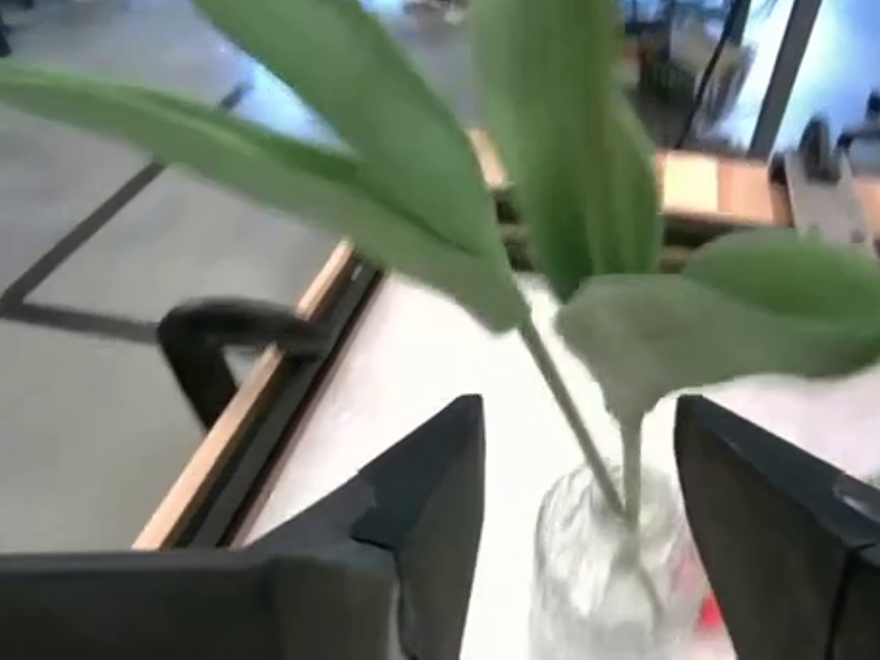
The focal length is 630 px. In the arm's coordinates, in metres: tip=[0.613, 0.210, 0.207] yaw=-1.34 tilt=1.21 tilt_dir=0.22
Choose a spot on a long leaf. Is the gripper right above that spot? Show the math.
Long leaf: at (305, 180)
Spot straight below the gripper: below the picture
Error right in the picture: about -0.049 m
Error up in the picture: about 0.028 m
Picture right, in the arm's axes = (cos(yaw), sin(yaw)) = (cos(-1.34), sin(-1.34)) = (0.229, -0.973)
Picture up, in the arm's axes = (-sin(yaw), cos(yaw)) = (0.973, 0.229)
Move = error right * picture right + error up * picture up = -0.049 * (0.229, -0.973) + 0.028 * (0.973, 0.229) = (0.016, 0.054) m
Goal = tip + move = (0.613, 0.210) + (0.016, 0.054) = (0.629, 0.264) m
Distance to move = sqrt(0.016^2 + 0.054^2) = 0.056 m
Lined up (within 0.02 m)? 0.056 >= 0.02, so no
